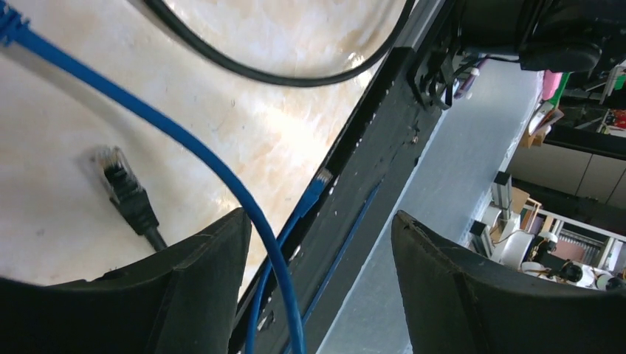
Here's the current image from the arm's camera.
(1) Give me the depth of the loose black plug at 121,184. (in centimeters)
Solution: Looks like 13.6cm.
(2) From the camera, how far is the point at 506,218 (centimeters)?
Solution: Maybe 83.5cm.
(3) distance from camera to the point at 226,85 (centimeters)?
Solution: The depth is 16.9cm.
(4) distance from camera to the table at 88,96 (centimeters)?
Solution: 12.6cm.
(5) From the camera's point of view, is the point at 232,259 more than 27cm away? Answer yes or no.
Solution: No.
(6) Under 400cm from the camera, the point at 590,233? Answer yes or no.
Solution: Yes.
